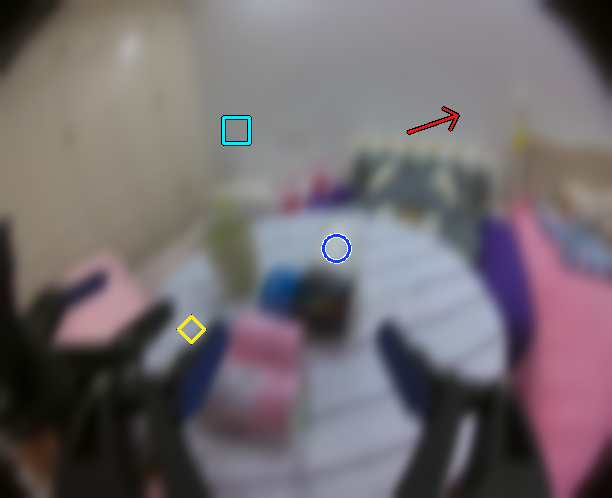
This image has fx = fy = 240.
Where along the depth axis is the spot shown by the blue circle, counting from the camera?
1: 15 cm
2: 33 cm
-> 2
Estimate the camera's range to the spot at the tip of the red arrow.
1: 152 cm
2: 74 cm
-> 2
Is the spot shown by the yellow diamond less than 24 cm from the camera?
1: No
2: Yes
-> 1
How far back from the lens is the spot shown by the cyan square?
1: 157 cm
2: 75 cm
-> 1
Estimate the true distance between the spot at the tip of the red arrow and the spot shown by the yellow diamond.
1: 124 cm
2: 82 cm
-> 1
